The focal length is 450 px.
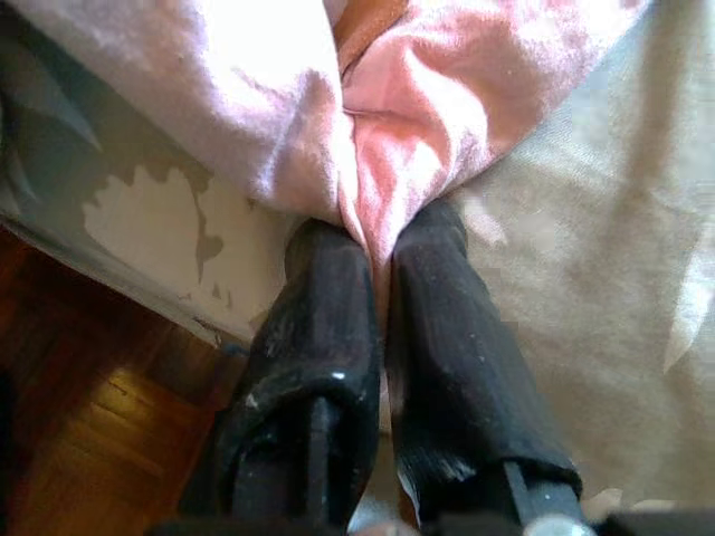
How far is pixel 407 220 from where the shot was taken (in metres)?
0.081

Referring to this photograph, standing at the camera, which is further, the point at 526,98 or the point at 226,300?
the point at 226,300

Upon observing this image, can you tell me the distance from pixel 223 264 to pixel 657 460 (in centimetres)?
11.1

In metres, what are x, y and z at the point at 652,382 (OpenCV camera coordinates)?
(0.066, 0.026, 0.097)

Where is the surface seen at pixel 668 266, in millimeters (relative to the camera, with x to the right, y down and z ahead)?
(65, 1, 91)

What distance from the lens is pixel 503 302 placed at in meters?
0.095

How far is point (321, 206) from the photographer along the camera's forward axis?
0.256 feet

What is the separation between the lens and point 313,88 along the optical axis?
0.072 meters

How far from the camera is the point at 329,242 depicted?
0.076m

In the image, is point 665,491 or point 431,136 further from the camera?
point 665,491

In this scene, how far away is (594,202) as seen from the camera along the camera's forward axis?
0.091m

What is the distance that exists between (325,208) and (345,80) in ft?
0.079

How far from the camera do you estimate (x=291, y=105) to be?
71 mm

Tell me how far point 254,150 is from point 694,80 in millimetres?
84

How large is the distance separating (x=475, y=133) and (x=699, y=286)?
0.187 ft

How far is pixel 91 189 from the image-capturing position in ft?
0.365

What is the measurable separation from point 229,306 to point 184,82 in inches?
2.38

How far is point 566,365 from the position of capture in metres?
0.097

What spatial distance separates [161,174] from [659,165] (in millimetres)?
106

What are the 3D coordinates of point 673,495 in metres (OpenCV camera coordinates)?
(0.077, 0.056, 0.107)
